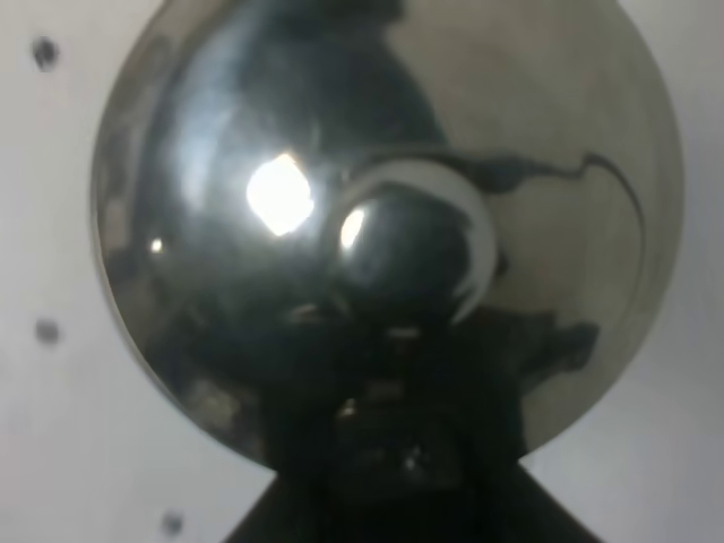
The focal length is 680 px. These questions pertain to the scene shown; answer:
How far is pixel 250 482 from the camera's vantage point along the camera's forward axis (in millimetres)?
277

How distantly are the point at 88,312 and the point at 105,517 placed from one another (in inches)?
3.18

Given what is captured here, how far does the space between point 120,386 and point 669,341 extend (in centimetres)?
23.4

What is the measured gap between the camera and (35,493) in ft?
0.87

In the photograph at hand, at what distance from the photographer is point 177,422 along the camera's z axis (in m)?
0.27

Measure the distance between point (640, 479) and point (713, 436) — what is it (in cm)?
4.0

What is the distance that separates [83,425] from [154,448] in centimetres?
2.8

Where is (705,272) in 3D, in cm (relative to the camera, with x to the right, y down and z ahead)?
(15.3, -0.2, 30.5)

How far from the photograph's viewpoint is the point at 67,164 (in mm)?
258

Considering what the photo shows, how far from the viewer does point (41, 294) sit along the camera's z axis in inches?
10.25

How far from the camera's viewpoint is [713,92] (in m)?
0.30

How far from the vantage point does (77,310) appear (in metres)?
0.26

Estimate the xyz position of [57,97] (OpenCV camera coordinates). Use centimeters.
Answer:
(-11.2, -6.6, 25.6)

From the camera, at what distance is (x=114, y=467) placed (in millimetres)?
269

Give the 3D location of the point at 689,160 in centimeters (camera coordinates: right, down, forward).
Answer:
(14.4, -5.0, 30.0)

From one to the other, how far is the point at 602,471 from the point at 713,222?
12.1 cm

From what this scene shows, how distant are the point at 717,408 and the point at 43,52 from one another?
0.32 m

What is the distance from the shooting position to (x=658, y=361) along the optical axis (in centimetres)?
30.6

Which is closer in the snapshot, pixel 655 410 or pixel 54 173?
pixel 54 173

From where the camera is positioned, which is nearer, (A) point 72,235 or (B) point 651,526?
(A) point 72,235

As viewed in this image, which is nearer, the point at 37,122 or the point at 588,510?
the point at 37,122
